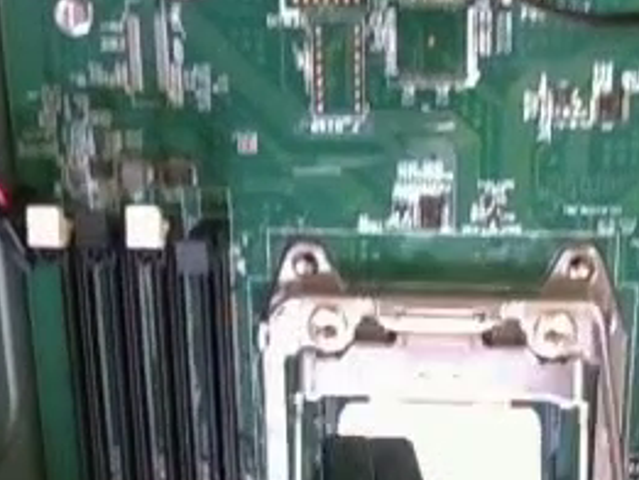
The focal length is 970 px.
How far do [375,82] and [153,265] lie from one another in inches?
2.38

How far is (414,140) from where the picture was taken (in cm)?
19.4

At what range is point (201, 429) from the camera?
21.6cm

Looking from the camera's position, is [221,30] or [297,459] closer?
[221,30]

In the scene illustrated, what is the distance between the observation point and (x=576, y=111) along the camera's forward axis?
18.8 centimetres

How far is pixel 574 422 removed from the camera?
0.20 meters

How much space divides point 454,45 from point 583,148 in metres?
0.03

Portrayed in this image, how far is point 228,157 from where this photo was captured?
20.0 cm

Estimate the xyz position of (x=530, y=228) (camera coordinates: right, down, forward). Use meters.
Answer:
(0.043, -0.002, 0.197)

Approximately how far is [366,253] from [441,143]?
28 mm

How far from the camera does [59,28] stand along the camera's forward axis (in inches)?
7.65

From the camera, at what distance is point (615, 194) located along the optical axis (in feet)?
0.63

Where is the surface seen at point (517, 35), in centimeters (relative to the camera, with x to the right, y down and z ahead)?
(3.8, -4.0, 18.6)

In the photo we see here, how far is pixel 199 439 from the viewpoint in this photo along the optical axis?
21.7 centimetres

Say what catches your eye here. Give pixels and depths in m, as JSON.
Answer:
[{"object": "socket", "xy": [432, 326], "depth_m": 0.199}]

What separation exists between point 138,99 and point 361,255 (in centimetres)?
5.7
